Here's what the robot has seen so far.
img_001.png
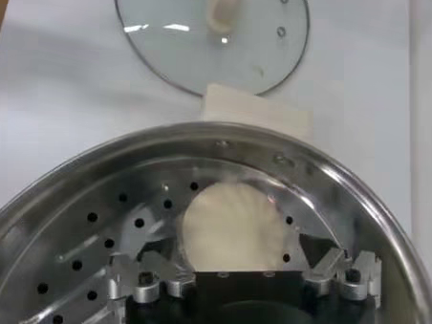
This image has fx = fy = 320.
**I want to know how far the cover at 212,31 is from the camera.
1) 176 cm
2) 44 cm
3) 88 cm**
2

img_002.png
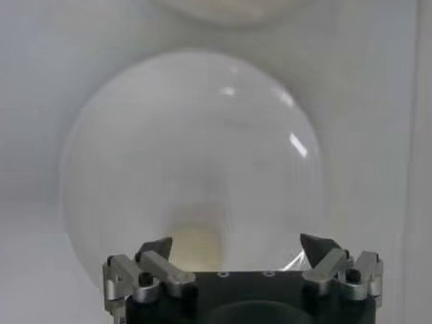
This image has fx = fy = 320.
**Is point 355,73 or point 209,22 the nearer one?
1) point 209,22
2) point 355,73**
1

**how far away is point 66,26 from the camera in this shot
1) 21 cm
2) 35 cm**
2

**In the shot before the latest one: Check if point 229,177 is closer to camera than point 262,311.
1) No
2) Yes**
1

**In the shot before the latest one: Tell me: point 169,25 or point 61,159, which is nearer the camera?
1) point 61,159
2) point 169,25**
1

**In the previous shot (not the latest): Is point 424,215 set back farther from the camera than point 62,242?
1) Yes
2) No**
1

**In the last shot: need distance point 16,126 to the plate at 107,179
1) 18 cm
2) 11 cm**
2

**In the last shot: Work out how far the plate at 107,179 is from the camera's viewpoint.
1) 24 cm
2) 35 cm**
2

